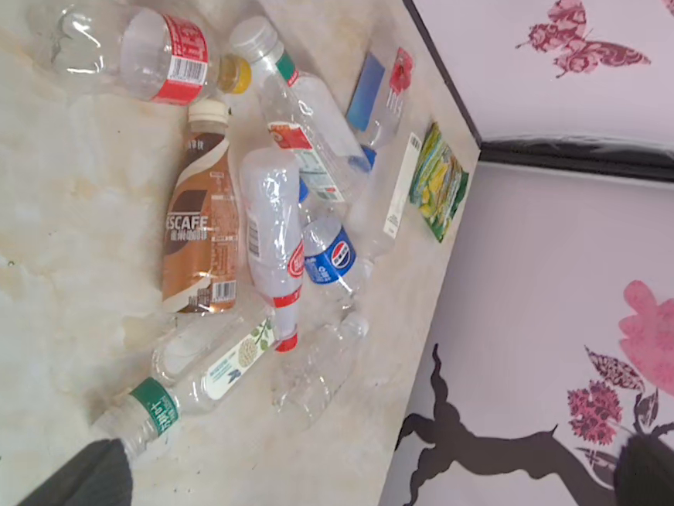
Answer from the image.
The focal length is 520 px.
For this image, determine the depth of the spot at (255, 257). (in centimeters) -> 51.0 centimeters
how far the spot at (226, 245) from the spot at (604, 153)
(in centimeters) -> 78.8 centimeters
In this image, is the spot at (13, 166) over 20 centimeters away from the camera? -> Yes
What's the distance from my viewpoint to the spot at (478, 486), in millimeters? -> 876 millimeters
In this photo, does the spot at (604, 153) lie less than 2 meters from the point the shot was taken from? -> Yes
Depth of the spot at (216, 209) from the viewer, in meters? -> 0.422 meters
